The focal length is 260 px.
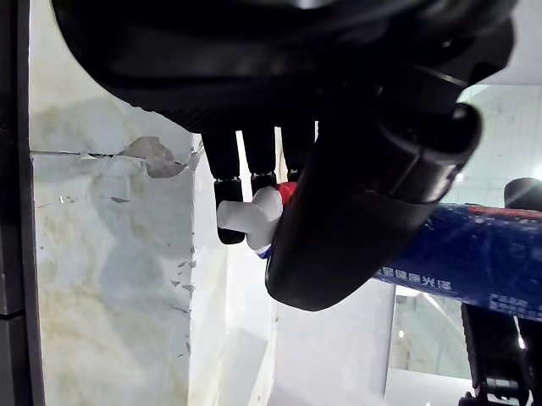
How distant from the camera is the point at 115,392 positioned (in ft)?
0.654

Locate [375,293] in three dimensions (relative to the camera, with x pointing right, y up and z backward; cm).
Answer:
(23.2, -19.8, -64.5)

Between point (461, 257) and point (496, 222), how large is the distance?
0.015m

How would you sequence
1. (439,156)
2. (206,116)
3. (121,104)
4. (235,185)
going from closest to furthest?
(439,156), (206,116), (235,185), (121,104)

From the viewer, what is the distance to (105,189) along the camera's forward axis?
19.0 cm

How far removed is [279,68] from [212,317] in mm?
242

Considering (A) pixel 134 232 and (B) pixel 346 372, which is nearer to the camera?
(A) pixel 134 232

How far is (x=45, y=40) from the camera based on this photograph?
7.36 inches

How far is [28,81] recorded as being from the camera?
191mm

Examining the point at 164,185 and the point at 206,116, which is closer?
the point at 206,116

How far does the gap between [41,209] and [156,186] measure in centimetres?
9.5

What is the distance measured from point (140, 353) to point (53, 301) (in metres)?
0.081

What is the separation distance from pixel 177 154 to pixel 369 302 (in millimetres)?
611

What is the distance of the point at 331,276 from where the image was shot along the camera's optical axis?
72 millimetres

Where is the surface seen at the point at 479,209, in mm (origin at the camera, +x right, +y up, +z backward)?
(66, 2, -87)

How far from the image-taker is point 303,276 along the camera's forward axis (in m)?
0.075

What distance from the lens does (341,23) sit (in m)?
0.041

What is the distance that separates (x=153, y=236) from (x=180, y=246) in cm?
2.1

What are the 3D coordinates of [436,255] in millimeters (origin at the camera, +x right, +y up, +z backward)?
(52, -14, -87)

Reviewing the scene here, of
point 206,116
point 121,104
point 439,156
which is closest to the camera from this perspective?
point 439,156

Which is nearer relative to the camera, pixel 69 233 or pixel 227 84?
pixel 227 84

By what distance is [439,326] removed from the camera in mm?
623

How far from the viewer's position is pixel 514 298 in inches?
3.02
